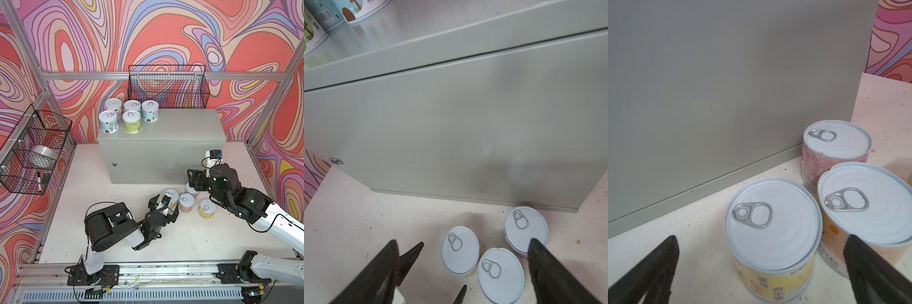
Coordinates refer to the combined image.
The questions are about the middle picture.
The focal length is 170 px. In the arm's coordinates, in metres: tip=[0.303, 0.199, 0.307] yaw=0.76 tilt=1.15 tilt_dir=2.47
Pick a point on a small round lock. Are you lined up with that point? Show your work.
Small round lock: pixel (336, 160)
Where the gripper would land if it went straight down: (503, 277)
Error right in the image: about -0.312 m
Error up in the image: about 0.199 m
Image right, in the arm's axes = (cos(yaw), sin(yaw)) = (cos(0.76), sin(0.76)) = (0.725, 0.689)
Image up, in the arm's axes = (-sin(yaw), cos(yaw)) = (-0.689, 0.725)
Move = error right * image right + error up * image up = -0.312 * (0.725, 0.689) + 0.199 * (-0.689, 0.725) = (-0.363, -0.071) m
New position = tip + move = (0.303, 0.199) + (-0.363, -0.071) = (-0.060, 0.128) m
Distance to move = sqrt((-0.363)^2 + (-0.071)^2) = 0.370 m
Lined up (within 0.02 m)? 0.370 >= 0.02, so no
